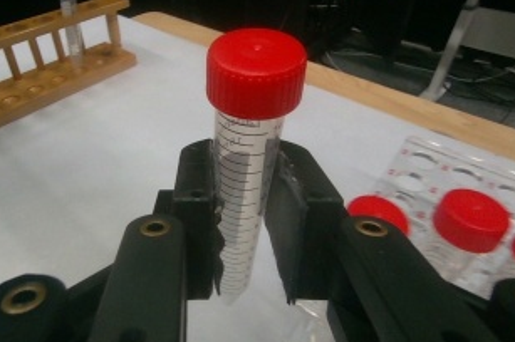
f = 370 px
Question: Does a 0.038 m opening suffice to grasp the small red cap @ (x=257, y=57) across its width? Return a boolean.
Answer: True

